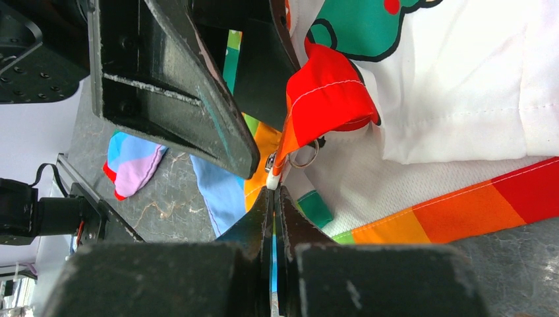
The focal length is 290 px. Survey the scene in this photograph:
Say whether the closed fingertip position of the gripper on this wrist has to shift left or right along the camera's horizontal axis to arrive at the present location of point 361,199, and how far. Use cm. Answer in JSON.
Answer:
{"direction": "right", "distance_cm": 5.2}

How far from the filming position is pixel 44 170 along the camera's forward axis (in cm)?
66.9

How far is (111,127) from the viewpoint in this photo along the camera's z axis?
0.480 metres

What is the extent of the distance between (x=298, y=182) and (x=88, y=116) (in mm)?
569

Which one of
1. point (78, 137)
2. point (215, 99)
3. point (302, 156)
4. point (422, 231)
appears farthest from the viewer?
point (78, 137)

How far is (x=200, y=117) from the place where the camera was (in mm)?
119

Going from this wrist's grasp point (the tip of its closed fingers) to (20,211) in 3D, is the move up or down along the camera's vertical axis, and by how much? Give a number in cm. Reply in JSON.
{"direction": "down", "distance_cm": 5.9}

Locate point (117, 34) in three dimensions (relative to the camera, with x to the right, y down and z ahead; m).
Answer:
(-0.069, -0.054, 0.122)

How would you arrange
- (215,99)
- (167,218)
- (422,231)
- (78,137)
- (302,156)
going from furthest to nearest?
(78,137), (167,218), (302,156), (422,231), (215,99)

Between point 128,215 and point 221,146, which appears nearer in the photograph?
point 221,146

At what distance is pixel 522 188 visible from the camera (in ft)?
0.399

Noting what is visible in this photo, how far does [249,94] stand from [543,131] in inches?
5.79

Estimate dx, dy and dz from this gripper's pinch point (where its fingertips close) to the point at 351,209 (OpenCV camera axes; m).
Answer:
(0.047, 0.013, 0.025)

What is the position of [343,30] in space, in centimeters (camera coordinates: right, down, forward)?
(3.7, -7.4, 16.3)

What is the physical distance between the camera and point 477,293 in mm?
31

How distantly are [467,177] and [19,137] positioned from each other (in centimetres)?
84.7

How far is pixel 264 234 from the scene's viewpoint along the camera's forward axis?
8.4cm

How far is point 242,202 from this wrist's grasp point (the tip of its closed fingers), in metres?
0.063

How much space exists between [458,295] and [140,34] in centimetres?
14.5

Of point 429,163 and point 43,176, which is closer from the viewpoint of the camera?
point 429,163

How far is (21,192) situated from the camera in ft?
1.378

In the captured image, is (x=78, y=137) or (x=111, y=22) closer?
(x=111, y=22)

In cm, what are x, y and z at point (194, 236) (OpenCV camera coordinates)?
(-8.4, 7.6, 28.4)

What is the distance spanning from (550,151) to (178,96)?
0.148 meters

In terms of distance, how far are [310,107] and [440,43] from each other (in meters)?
0.081

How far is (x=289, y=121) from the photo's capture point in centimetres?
11.8

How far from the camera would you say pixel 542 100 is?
111mm
